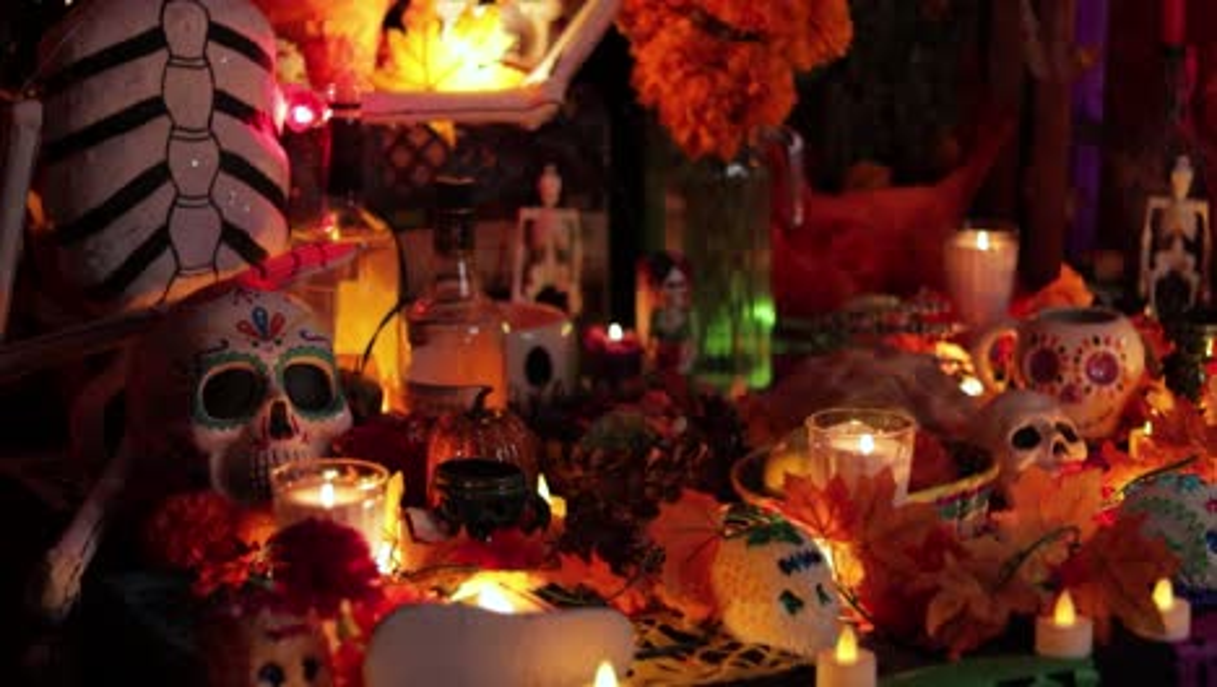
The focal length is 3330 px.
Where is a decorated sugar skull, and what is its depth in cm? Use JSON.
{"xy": [237, 389], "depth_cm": 233.7}
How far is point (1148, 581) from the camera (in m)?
2.223
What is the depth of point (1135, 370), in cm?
260.1
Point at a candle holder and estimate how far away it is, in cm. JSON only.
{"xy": [331, 495], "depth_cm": 218.9}
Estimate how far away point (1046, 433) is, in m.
2.471
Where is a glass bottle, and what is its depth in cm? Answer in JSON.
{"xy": [365, 274], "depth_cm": 266.7}
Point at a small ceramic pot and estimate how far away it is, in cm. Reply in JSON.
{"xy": [487, 498], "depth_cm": 225.8}
